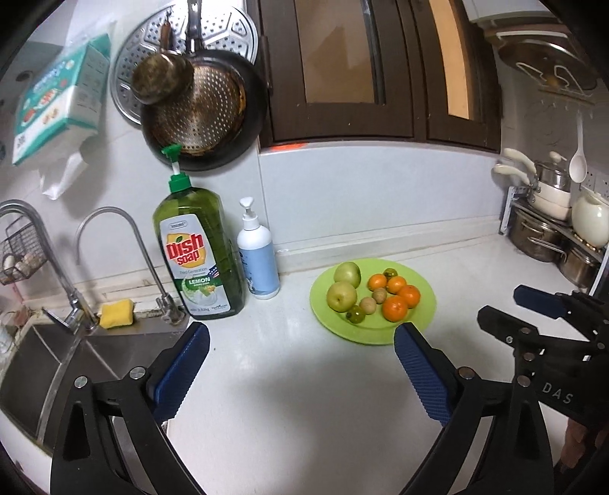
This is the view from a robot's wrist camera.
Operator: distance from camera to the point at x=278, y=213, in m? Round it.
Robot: About 0.45 m from the camera.
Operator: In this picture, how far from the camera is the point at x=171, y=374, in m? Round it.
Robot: Approximately 0.07 m.
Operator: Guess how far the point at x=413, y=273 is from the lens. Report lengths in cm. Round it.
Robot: Depth: 42 cm.
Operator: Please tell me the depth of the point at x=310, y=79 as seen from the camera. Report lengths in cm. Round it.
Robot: That's 40 cm.
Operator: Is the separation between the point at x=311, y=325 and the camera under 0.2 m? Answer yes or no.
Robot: No.
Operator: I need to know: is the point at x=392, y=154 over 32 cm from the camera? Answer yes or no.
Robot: Yes.
